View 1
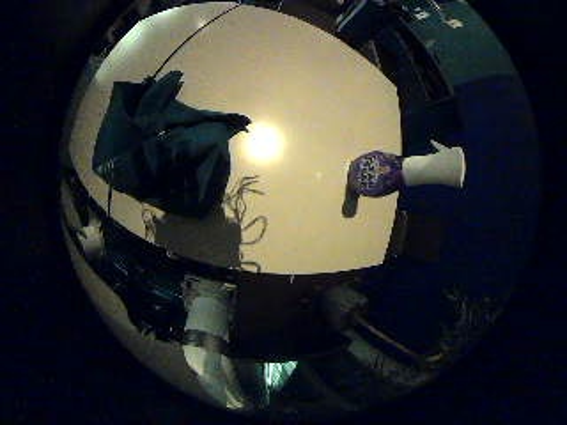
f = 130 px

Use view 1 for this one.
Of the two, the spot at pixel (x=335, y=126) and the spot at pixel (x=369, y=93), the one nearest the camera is the spot at pixel (x=335, y=126).
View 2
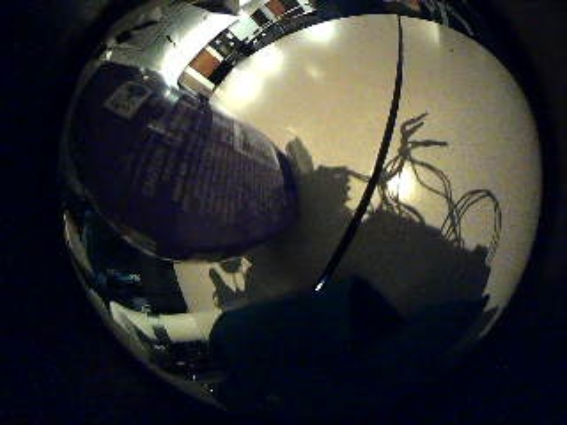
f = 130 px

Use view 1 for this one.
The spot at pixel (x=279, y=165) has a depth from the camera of 26.2 centimeters.
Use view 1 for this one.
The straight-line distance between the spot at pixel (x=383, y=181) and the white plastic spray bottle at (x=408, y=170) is 5.3 centimeters.
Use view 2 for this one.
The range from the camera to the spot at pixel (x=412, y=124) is 7.3 centimeters.
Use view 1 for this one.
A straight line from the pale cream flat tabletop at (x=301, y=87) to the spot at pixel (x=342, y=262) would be 47.0 centimeters long.
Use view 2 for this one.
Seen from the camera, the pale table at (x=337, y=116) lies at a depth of 10.1 centimeters.
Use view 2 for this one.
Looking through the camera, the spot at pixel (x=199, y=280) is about 14.1 centimeters away.
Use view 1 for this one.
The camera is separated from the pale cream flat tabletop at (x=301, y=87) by 29.5 centimeters.
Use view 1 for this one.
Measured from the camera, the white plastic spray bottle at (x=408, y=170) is 18.4 centimeters away.
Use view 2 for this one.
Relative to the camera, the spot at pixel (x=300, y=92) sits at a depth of 13.8 centimeters.
